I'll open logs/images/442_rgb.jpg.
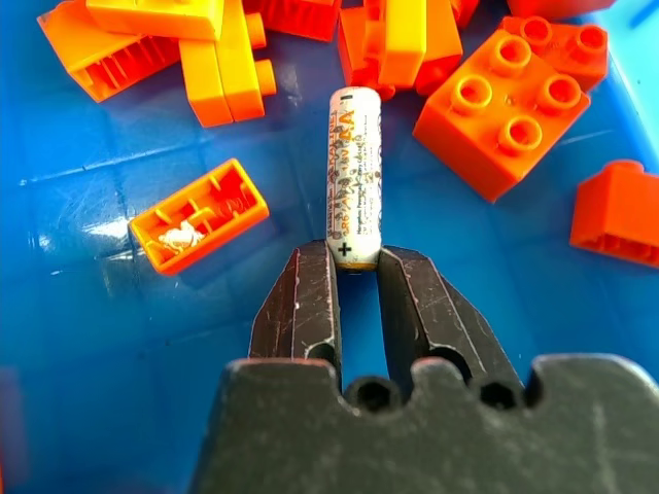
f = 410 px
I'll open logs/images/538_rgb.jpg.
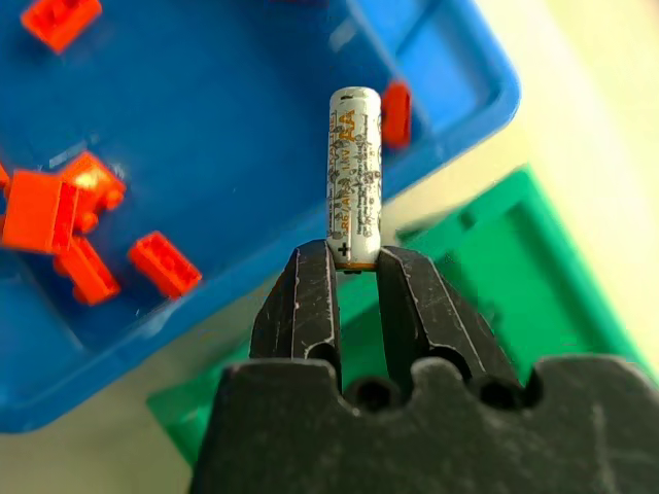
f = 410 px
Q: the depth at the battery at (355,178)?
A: Around 10.8 centimeters.
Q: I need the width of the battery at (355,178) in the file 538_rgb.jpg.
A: Around 1.5 centimeters.
